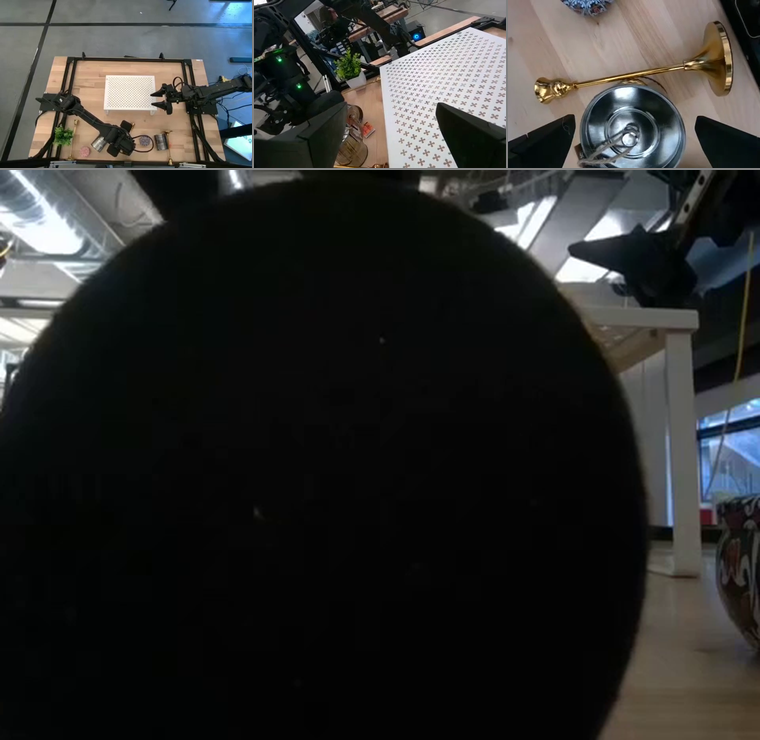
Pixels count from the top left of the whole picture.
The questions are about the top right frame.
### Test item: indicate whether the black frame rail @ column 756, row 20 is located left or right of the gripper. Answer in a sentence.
The side of the gripper that the black frame rail @ column 756, row 20 is on is the right.

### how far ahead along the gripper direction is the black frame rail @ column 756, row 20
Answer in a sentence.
Counting only the direction the gripper points, the black frame rail @ column 756, row 20 is ahead of the jaw tips by 6.3 centimeters.

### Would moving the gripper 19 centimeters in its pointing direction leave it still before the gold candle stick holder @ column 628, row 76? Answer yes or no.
No.

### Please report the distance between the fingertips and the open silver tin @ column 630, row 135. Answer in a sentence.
The open silver tin @ column 630, row 135 sits 1.7 centimeters from the gripper's fingertips.

